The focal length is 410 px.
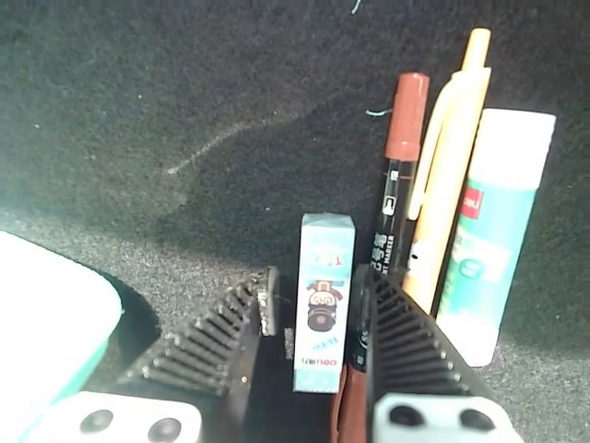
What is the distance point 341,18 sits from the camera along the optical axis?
0.413 feet

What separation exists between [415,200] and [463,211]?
0.051 feet

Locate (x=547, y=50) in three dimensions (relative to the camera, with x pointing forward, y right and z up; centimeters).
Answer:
(12.8, 7.4, 5.3)

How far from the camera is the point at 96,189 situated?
14.2cm

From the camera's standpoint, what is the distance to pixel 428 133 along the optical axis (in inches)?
5.28

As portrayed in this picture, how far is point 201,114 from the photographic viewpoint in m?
0.134

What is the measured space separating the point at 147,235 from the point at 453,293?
107mm

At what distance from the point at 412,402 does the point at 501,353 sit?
0.324 feet

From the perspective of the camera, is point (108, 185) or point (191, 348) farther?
point (108, 185)

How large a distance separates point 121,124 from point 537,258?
0.490 ft

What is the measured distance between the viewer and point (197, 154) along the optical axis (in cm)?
13.8

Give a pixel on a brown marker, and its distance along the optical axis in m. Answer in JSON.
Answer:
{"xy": [401, 158], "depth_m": 0.131}

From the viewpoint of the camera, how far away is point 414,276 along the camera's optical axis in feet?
0.477

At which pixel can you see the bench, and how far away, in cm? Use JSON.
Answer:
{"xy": [138, 111], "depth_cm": 13.4}

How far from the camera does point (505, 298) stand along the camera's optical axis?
13.9cm

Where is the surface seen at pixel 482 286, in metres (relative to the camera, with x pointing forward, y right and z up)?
(0.136, 0.058, -0.021)

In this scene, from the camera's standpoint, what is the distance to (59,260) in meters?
0.146

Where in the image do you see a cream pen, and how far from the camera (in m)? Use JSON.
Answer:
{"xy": [453, 174], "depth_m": 0.134}

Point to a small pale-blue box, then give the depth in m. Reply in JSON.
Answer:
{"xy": [324, 268], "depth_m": 0.128}

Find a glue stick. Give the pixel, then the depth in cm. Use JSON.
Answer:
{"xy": [489, 239], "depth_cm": 13.2}

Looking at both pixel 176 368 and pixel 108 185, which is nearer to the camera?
pixel 176 368
